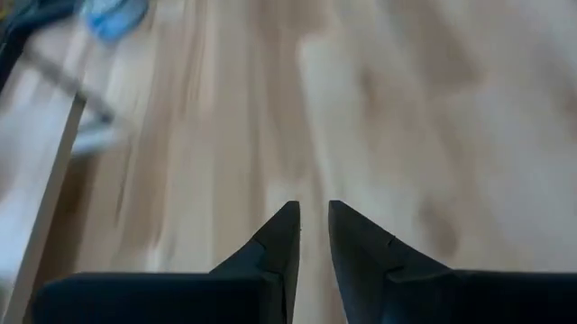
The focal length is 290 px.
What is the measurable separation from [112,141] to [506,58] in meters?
0.35

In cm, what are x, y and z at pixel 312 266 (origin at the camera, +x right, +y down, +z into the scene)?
(1.4, 6.5, 18.7)

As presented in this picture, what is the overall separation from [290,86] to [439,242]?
0.17m

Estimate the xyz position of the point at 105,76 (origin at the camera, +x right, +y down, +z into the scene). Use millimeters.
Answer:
(-221, -105, 345)

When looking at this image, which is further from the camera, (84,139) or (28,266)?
(84,139)

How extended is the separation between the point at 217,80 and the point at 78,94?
0.13 metres

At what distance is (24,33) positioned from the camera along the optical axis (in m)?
0.44

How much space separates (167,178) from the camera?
0.25 metres

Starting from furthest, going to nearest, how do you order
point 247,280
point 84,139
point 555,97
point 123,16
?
point 123,16
point 84,139
point 555,97
point 247,280

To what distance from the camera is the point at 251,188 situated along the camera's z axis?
0.23 m

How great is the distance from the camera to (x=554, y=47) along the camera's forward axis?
0.21 metres

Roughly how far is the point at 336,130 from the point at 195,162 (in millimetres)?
123

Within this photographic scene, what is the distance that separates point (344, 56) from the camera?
26.1 centimetres

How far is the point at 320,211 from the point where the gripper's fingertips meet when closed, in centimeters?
9.5

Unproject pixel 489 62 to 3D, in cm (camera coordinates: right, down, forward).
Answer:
(15.2, -7.8, 22.0)

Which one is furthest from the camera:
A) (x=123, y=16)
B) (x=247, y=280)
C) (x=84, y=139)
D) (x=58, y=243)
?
(x=123, y=16)

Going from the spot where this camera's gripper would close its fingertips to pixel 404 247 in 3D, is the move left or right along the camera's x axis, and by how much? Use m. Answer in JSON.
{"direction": "right", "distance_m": 0.017}

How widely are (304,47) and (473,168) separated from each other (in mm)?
182

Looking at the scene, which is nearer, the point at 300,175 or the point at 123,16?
the point at 300,175

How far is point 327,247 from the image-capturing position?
0.19 meters

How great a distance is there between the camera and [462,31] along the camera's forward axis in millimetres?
241

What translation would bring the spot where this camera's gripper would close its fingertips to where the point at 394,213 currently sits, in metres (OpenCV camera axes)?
(0.057, 0.013, 0.079)

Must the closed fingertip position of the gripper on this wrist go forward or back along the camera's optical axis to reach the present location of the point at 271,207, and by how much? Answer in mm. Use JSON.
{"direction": "forward", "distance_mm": 104}

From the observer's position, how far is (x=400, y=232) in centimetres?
18.3

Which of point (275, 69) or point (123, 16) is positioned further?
point (123, 16)

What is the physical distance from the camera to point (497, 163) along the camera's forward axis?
0.611ft

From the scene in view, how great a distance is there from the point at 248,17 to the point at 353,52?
0.453ft
